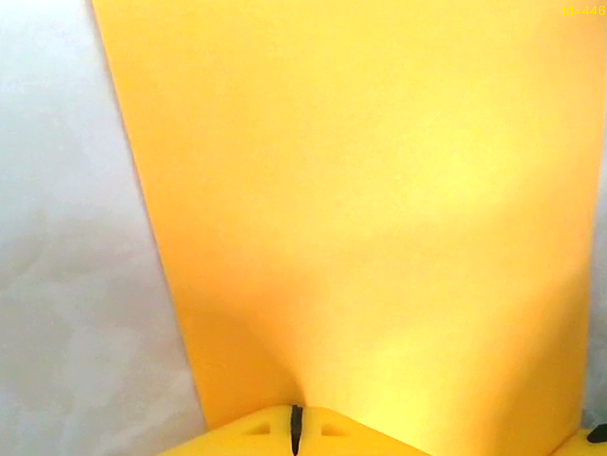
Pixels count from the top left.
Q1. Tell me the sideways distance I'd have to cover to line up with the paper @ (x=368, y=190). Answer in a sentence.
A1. Seen from the wrist camera, the paper @ (x=368, y=190) is offset from the fingertips by 1.3 centimetres right.

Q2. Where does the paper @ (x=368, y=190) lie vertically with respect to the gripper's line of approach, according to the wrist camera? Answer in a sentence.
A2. In the wrist view, the vertical jog that puts the tool tip in line with the paper @ (x=368, y=190) is 4.7 centimetres up.

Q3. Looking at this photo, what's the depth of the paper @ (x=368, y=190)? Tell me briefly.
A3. The camera is separated from the paper @ (x=368, y=190) by 8.3 centimetres.

